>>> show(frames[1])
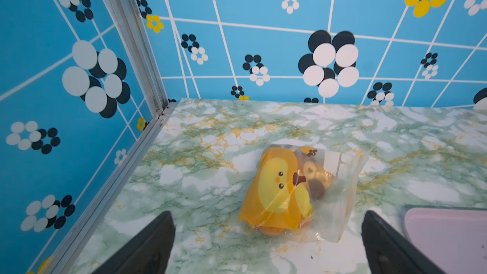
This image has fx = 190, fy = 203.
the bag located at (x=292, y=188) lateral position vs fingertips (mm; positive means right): 45
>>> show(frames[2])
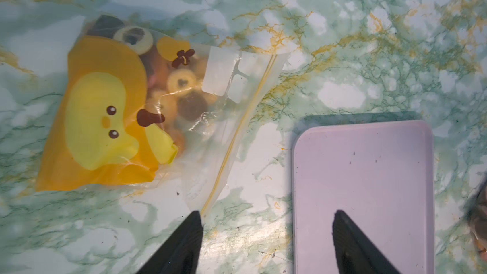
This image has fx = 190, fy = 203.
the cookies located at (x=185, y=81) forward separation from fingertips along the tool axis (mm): 125
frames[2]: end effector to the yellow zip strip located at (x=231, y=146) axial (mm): 137
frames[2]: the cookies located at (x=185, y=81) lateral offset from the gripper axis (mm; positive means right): -79
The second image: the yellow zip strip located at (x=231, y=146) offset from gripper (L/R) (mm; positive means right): -41
